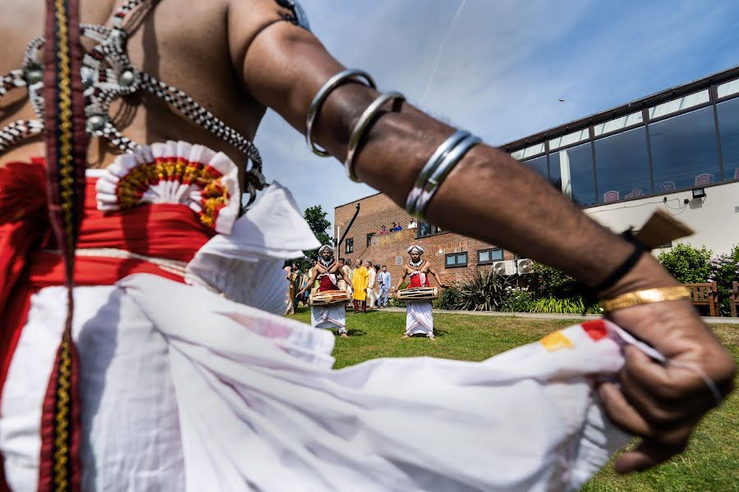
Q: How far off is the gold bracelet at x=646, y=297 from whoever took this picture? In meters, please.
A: Approximately 0.376 meters
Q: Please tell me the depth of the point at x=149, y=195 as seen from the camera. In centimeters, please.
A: Approximately 41.5 centimeters
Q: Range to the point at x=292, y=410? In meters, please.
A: Approximately 0.389 meters
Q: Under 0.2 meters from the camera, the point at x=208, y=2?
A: Nope
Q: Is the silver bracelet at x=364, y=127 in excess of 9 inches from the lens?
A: Yep
